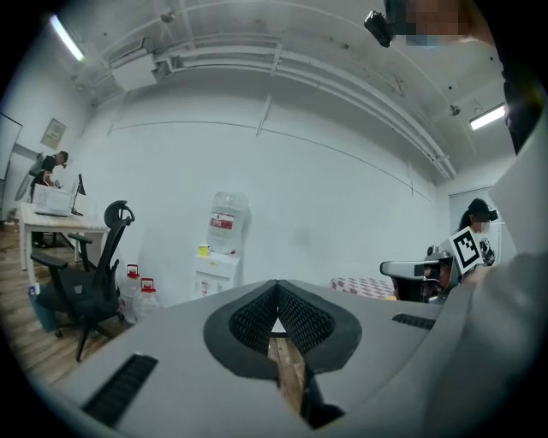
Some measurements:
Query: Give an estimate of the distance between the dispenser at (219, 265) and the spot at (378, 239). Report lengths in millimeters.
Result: About 1691 mm
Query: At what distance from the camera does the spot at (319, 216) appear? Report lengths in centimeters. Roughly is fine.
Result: About 122 cm
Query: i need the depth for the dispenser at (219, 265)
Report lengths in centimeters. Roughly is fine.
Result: About 79 cm
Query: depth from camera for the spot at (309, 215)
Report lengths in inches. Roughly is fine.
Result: About 48 in
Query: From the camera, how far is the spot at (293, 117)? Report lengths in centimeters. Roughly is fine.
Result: About 129 cm
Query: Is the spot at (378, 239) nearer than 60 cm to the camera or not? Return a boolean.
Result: False
